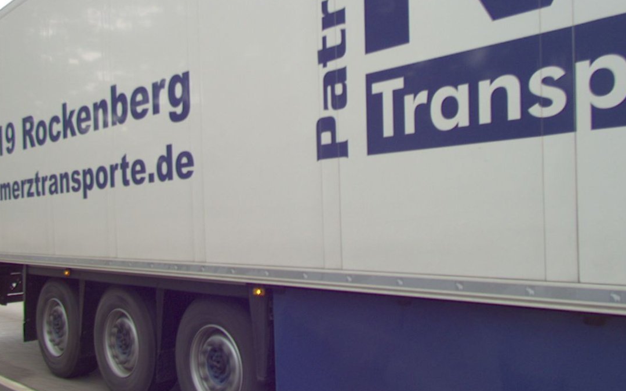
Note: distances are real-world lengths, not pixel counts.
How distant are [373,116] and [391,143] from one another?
7.4 inches

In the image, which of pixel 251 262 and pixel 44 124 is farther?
pixel 44 124

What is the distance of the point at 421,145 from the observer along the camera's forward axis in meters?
2.92

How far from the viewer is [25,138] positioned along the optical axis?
593 cm

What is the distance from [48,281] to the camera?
234 inches

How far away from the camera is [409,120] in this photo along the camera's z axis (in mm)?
2950

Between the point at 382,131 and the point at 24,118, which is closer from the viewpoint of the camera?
the point at 382,131

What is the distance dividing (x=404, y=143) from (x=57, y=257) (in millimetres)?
3926

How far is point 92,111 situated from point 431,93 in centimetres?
330

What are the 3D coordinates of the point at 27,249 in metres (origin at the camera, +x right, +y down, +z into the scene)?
(-3.08, 0.56, 5.96)

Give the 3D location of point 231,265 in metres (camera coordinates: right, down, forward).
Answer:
(-0.54, 0.44, 3.75)

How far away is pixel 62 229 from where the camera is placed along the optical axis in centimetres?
543

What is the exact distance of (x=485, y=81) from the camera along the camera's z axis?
2684 millimetres

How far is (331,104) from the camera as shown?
324 cm

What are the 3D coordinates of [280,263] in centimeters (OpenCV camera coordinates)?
(-20, 39, 340)

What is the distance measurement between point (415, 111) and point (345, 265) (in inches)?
33.0

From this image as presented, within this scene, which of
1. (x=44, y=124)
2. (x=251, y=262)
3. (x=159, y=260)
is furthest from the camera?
(x=44, y=124)

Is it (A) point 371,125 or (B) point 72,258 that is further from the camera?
(B) point 72,258

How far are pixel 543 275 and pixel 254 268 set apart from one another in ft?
5.68

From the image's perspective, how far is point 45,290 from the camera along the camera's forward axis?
233 inches

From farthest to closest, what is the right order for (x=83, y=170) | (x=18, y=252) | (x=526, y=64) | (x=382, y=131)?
(x=18, y=252)
(x=83, y=170)
(x=382, y=131)
(x=526, y=64)

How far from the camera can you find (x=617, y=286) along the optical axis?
2.31m

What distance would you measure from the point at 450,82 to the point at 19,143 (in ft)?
16.7
